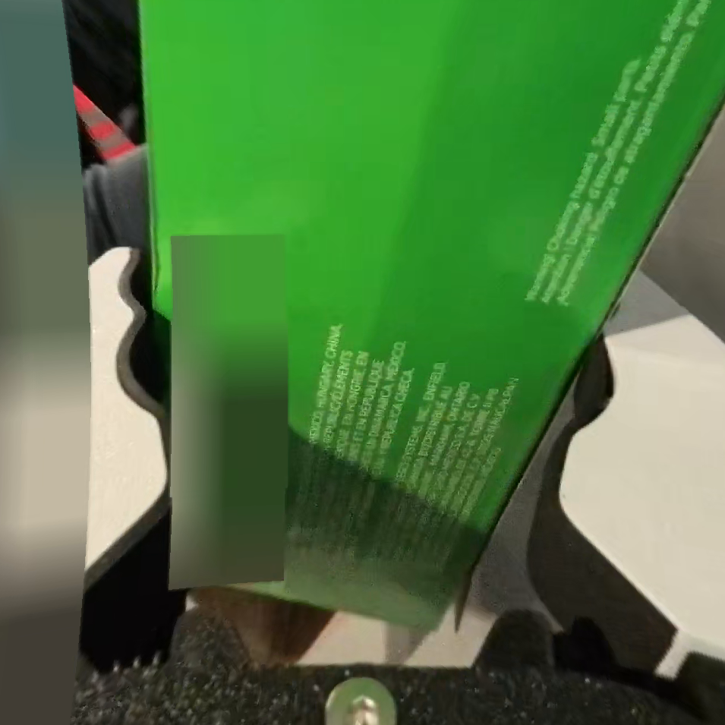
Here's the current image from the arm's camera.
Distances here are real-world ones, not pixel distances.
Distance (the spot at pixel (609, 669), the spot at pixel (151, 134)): 8.6 centimeters
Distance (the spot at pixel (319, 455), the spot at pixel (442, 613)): 5.5 centimeters
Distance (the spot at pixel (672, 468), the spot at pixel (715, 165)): 36.3 centimeters
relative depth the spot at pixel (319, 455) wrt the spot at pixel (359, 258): 2.6 centimeters
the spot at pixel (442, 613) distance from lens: 14.3 centimeters
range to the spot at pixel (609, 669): 7.2 centimeters
